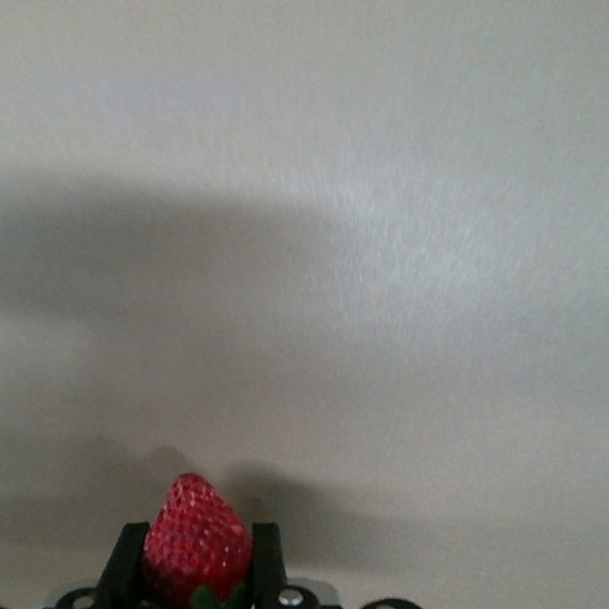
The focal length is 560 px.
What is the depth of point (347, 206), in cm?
15.0
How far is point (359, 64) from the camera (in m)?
0.143
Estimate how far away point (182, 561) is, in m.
0.134
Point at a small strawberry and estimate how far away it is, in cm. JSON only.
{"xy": [197, 557], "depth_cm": 13.4}
